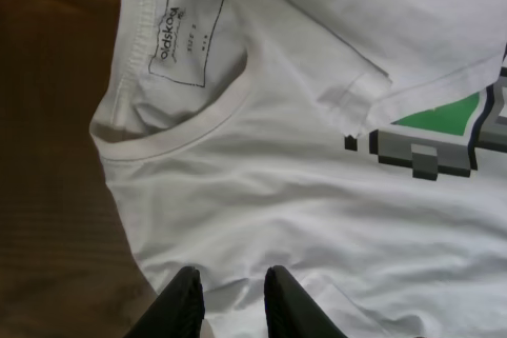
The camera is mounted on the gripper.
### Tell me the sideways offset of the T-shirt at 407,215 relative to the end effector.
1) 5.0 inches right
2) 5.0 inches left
1) 5.0 inches right

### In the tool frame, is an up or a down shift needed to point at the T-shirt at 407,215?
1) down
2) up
1) down

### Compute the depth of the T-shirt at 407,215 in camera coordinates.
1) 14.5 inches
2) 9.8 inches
2) 9.8 inches

